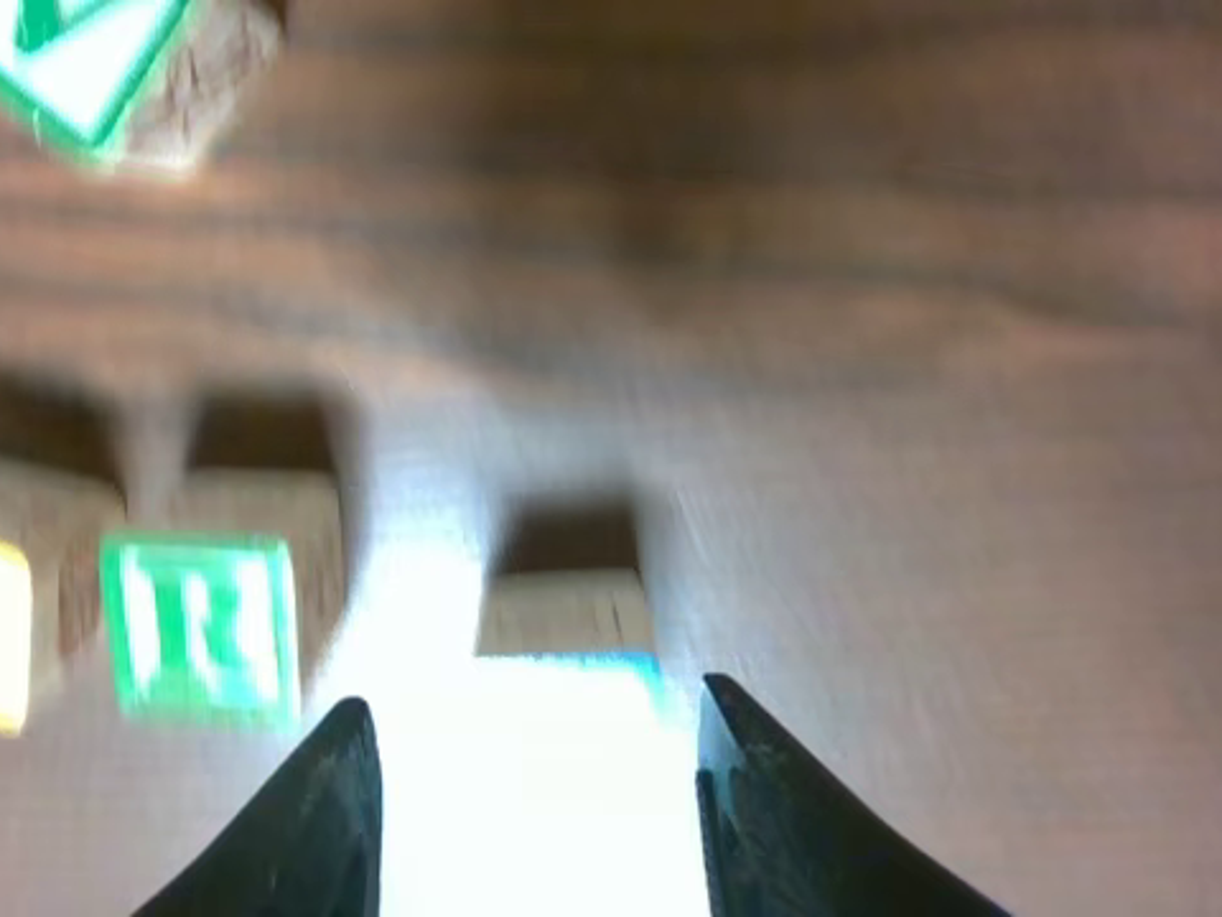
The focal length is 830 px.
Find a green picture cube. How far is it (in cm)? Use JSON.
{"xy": [197, 587], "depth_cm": 12.4}
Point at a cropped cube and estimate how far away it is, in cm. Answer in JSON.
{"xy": [123, 75], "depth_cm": 10.4}
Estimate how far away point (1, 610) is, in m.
0.127
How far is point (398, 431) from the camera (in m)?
0.147
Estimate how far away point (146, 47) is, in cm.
10.3
